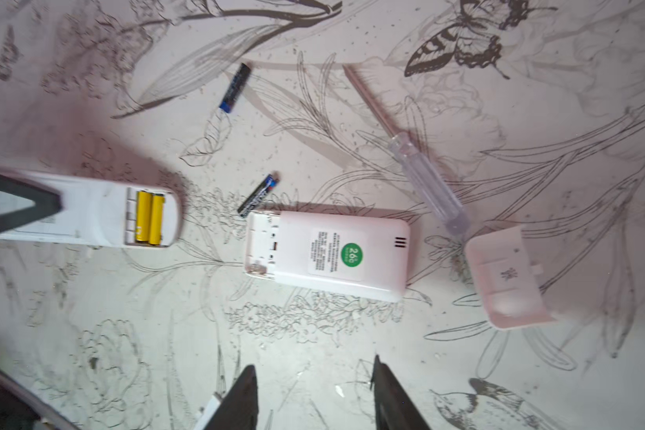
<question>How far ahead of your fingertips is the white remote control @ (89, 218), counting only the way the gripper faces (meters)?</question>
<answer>0.149 meters.</answer>
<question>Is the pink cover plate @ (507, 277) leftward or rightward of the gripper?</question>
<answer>Right.</answer>
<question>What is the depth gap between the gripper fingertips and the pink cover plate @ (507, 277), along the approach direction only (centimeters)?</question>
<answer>7.3 centimeters.</answer>
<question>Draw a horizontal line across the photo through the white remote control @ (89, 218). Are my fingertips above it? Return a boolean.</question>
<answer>False.</answer>
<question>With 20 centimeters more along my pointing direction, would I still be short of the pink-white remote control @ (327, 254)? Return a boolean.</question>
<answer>False</answer>
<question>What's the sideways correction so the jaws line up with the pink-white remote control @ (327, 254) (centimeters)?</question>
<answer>Right 1.2 centimeters.</answer>
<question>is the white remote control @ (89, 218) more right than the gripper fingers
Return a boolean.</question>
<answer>False</answer>
